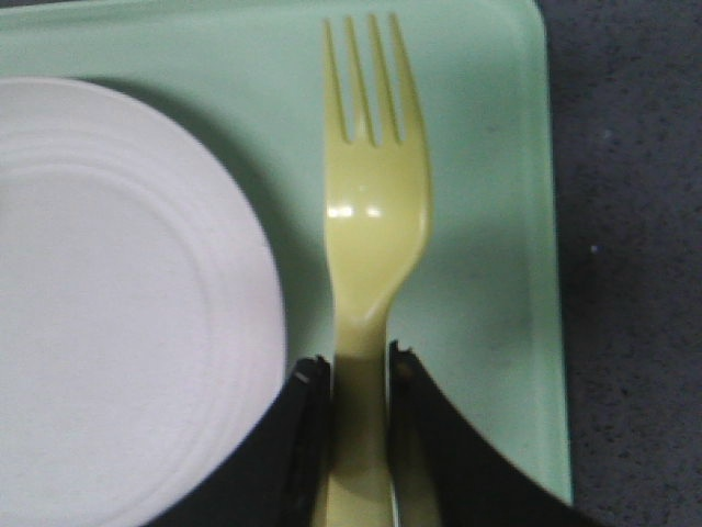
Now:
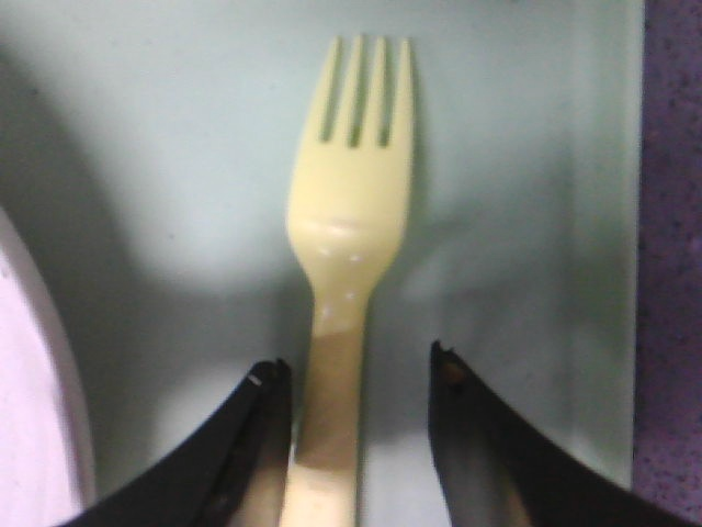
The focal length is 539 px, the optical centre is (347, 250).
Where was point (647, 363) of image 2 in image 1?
[576, 315]
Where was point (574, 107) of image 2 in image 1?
[523, 178]
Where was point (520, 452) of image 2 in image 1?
on the gripper
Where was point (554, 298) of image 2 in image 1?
[522, 278]
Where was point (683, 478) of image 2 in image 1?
[606, 385]
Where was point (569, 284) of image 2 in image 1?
[529, 270]
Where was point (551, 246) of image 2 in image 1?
[518, 250]
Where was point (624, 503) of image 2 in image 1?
on the gripper
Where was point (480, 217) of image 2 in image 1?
[480, 234]
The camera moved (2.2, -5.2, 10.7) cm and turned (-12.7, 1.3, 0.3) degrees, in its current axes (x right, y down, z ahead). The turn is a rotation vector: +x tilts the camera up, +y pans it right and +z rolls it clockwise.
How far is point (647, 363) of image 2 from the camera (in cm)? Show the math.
Match in image 1: (576, 315)
Lens distortion: small
With the camera's turn undone = (576, 315) rotated by (12.7, -1.3, -0.3) degrees = (561, 194)
Parallax in y = 194 - 363 = -169 px
Pixels from centre = 194 - 250 = -56 px
Depth = (focal length * move down - pixels from centre * move ahead) / parallax = (539 * (-5.2) - (-56) * 10.7) / (-169) = (-2802.8 - (-599.2)) / (-169) = -2203.6 / (-169) = 13.0 cm
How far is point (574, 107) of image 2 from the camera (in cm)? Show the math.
Match in image 1: (523, 178)
Lens distortion: small
With the camera's turn undone = (523, 178) rotated by (12.7, -1.3, -0.3) degrees = (518, 51)
Parallax in x = 518 - 574 = -56 px
Pixels from centre = 518 - 347 = 171 px
Depth = (focal length * move right - pixels from centre * move ahead) / parallax = (539 * 2.2 - 171 * 10.7) / (-56) = (1185.8 - 1829.7) / (-56) = -643.9 / (-56) = 11.5 cm
